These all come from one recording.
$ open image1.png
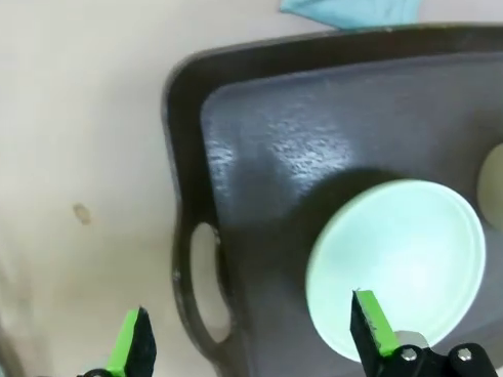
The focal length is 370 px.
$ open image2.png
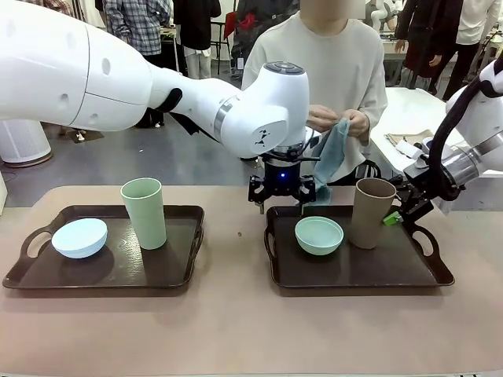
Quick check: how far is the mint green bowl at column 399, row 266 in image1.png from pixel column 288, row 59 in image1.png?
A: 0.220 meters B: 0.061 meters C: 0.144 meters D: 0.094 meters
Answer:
C
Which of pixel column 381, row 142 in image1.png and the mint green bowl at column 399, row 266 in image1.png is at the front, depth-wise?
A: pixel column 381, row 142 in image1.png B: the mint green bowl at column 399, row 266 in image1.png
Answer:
B
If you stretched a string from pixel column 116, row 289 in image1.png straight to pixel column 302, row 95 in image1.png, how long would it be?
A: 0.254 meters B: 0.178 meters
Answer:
B
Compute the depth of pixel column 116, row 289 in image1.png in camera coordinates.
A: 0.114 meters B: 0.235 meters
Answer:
B
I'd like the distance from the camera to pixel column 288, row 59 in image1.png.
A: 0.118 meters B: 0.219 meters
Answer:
B
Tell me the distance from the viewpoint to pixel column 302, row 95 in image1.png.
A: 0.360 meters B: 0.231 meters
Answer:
B
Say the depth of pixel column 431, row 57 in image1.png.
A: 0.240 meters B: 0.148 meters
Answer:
A
